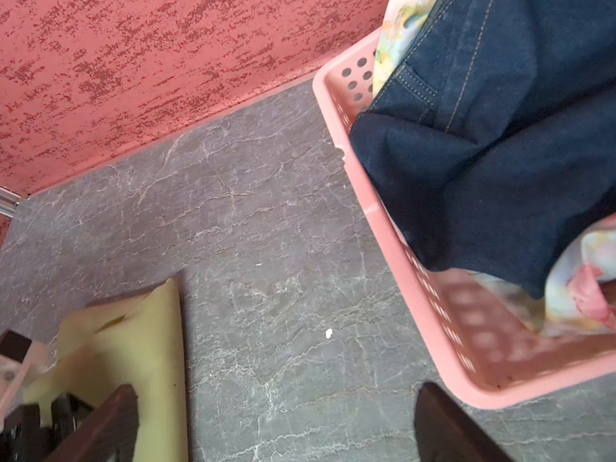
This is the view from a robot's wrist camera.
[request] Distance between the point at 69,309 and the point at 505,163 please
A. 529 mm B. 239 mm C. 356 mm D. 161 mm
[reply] A
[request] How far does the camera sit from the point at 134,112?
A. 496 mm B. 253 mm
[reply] A
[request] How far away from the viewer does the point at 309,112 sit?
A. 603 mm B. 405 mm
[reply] B
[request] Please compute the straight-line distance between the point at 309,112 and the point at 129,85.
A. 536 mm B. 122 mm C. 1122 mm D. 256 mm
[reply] D
